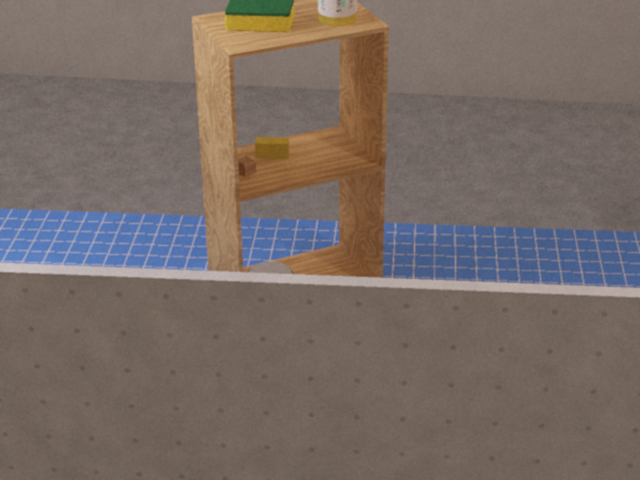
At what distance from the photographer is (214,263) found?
2.21m

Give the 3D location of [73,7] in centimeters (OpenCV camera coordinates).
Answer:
(-91.3, -86.1, 456.5)

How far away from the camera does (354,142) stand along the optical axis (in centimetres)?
217.3

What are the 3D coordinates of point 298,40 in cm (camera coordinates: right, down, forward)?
(-3.3, -31.1, 191.8)

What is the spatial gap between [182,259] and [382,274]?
0.39m

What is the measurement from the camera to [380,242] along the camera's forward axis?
7.132 feet

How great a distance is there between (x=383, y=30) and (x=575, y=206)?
6.648 ft

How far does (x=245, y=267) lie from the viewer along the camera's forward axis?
2294mm

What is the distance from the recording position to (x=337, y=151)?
2.14 m

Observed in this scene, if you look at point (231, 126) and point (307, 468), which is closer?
point (307, 468)

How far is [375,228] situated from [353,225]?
10.0 cm

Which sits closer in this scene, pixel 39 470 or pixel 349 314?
pixel 349 314

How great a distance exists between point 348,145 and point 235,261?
0.29 meters

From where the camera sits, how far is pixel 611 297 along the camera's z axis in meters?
1.46

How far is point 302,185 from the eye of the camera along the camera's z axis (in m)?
2.05

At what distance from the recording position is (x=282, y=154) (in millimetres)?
2117

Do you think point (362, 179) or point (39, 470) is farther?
point (362, 179)
